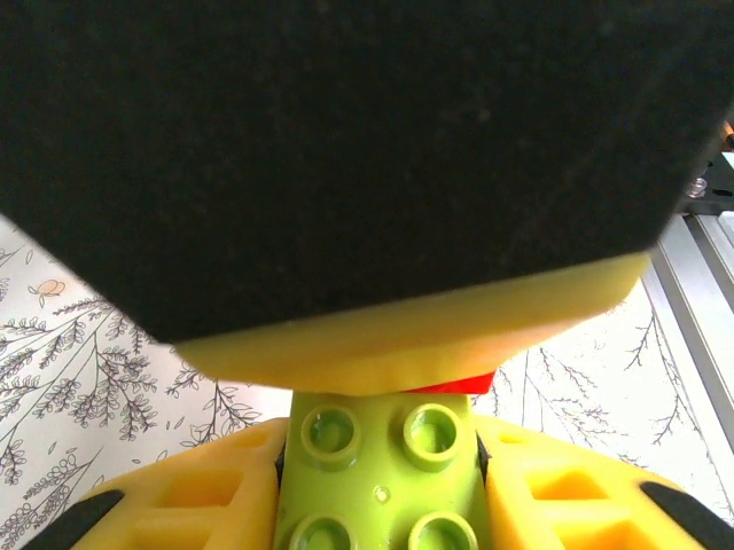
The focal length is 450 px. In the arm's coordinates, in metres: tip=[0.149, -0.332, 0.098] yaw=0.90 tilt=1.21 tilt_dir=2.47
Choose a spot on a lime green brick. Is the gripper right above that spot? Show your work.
Lime green brick: at (380, 453)
Going straight down, the gripper lands at: (379, 439)
Offset right in the image: about 0.000 m
Offset up in the image: about -0.011 m
Image right, in the arm's axes = (cos(yaw), sin(yaw)) = (cos(0.90), sin(0.90)) = (0.622, 0.783)
Image up, in the arm's axes = (-sin(yaw), cos(yaw)) = (-0.783, 0.622)
Move = offset right * image right + offset up * image up = 0.000 * (0.622, 0.783) + (-0.011) * (-0.783, 0.622) = (0.009, -0.007) m
Goal = tip + move = (0.149, -0.332) + (0.009, -0.007) = (0.158, -0.339) m
Length of the move = sqrt(0.009^2 + (-0.007)^2) = 0.011 m
Lined up (within 0.02 m)? 0.011 < 0.02, so yes
